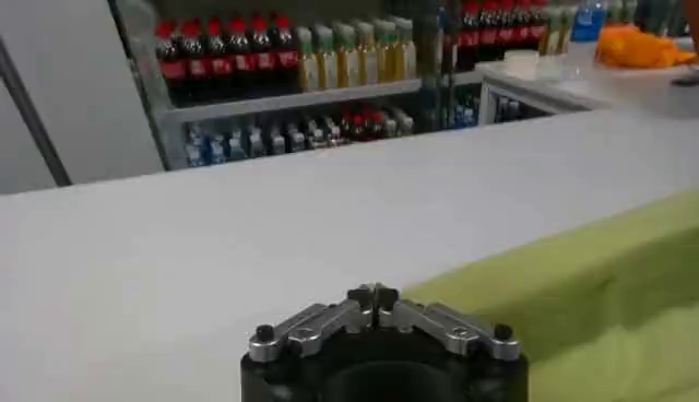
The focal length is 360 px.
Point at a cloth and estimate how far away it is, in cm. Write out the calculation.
Pixel: (629, 48)
Edge pixels: (646, 67), (647, 34)
Size in pixels = √((647 - 646)² + (67 - 34)²) = 33 px
Physical size ≈ 8.8 cm
Depth = focal length × physical size / size in pixels = 360 × 8.8 / 33 = 96.0 cm
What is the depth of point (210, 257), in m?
0.368
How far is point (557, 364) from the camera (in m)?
0.242
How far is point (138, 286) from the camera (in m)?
0.336
